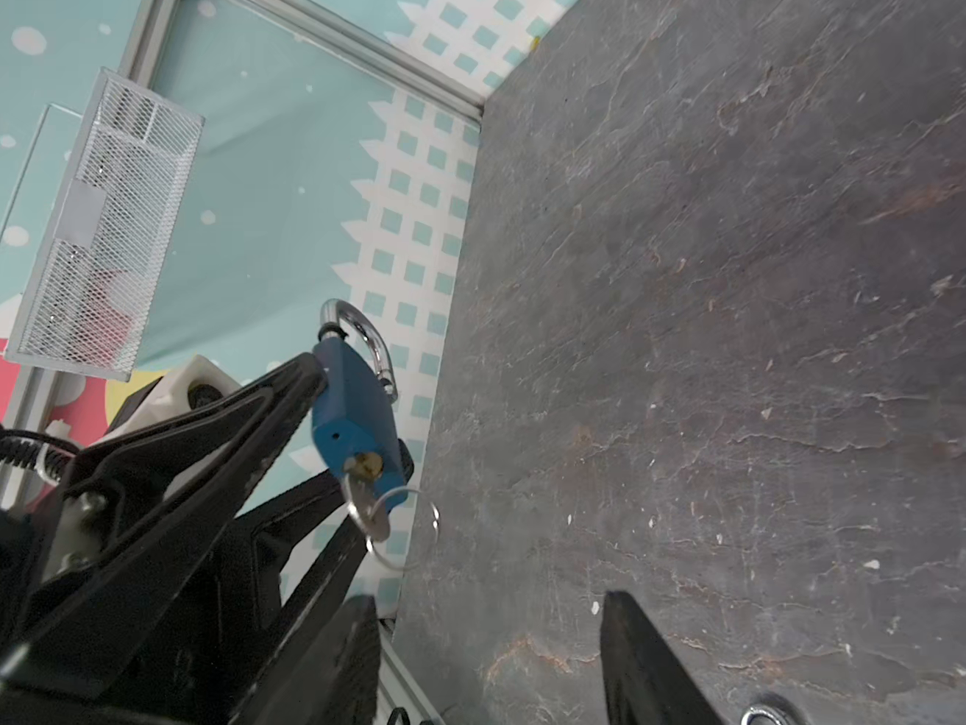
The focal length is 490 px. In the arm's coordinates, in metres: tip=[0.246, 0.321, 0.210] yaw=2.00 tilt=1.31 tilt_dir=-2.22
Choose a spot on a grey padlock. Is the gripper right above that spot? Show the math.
Grey padlock: at (765, 711)
Where the gripper would land: (963, 643)
Gap right in the picture ≈ -0.079 m
Gap up in the picture ≈ -0.022 m
Picture right, in the arm's axes = (cos(yaw), sin(yaw)) = (cos(2.00), sin(2.00)) = (-0.416, 0.909)
Picture up, in the arm's axes = (-sin(yaw), cos(yaw)) = (-0.909, -0.416)
Move = gap right × picture right + gap up × picture up = -0.079 × (-0.416, 0.909) + (-0.022) × (-0.909, -0.416) = (0.053, -0.063) m
New position = tip + move = (0.246, 0.321) + (0.053, -0.063) = (0.299, 0.258) m
Distance to move = √(0.053² + (-0.063)²) = 0.082 m
Lined up (within 0.02 m)? 0.082 ≥ 0.02, so no
